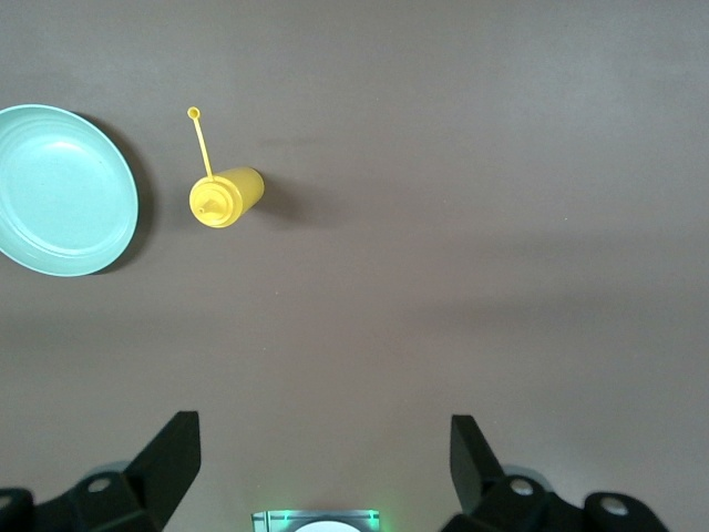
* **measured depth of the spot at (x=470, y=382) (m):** 0.599
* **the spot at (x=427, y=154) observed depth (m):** 0.511
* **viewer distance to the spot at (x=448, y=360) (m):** 0.589
